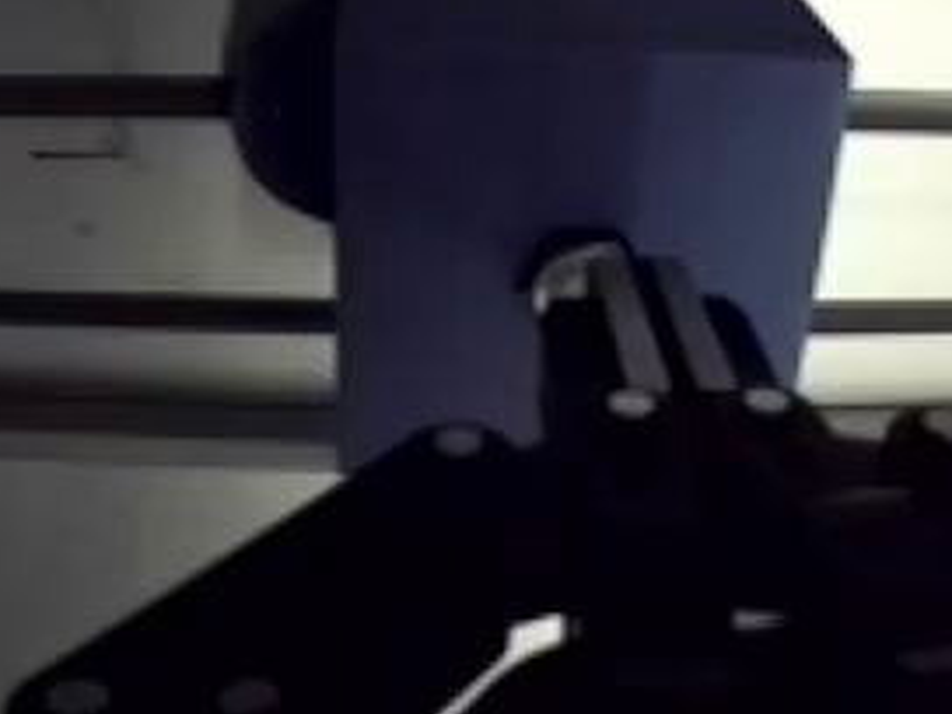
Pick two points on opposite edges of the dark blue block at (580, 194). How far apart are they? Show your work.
Real size ≈ 7.3 cm
Endpoints: (337, 194), (827, 194)
Size in the image = 827 − 337 = 490 px
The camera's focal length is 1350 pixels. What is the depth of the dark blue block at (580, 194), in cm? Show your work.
Depth = focal length × real size ÷ size in the image = 1350 × 7.3 ÷ 490 = 20.1 cm
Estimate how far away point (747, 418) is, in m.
0.13
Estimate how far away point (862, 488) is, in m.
0.11
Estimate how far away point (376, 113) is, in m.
0.19
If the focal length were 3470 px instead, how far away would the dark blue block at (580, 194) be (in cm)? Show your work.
Depth = focal length × real size ÷ size in the image = 3470 × 7.3 ÷ 490 = 51.7 cm
